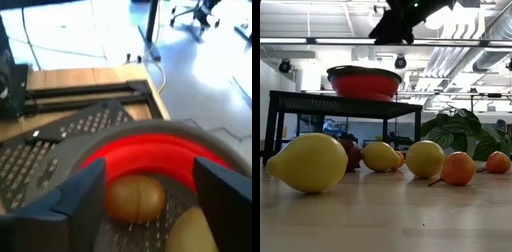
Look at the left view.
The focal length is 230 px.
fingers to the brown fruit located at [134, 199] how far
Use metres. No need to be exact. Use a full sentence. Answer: From the fingertips, the distance to the brown fruit located at [134, 199] comes to 0.14 metres.
